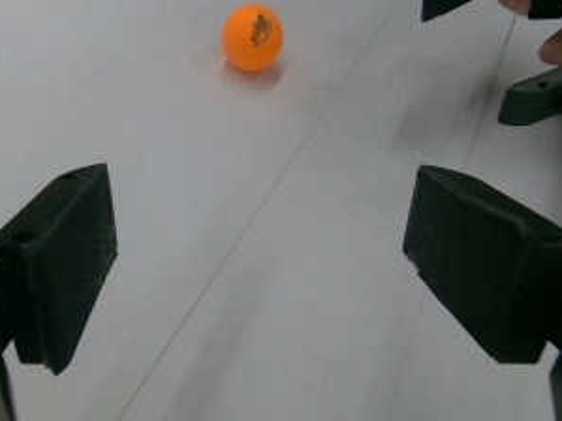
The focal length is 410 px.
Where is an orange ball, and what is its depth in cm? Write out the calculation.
Location: (252, 36)
Edges: (222, 37), (282, 37)
Size in pixels = 282 - 222 = 60 px
Real size ≈ 3.8 cm
Depth = focal length · real size / size in pixels = 410 · 3.8 / 60 = 26.0 cm
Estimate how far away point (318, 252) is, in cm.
20.6
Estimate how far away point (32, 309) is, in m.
0.07
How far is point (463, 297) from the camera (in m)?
0.09
